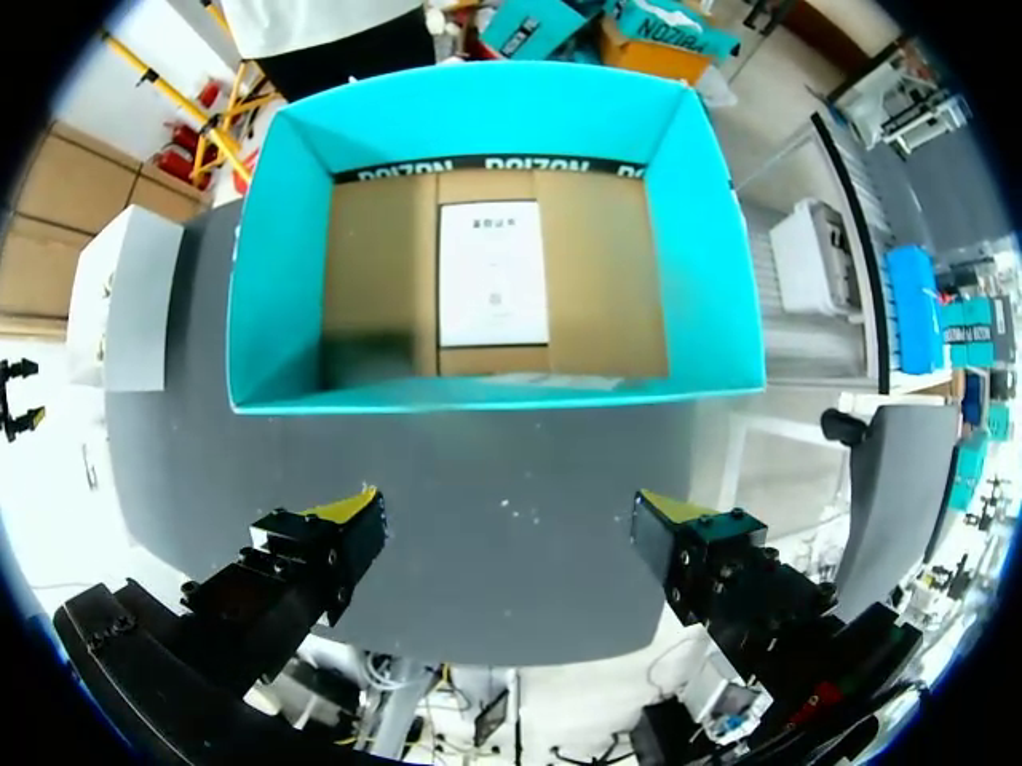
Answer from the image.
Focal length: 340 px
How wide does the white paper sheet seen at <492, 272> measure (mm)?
114
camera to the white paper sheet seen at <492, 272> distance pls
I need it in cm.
34.5
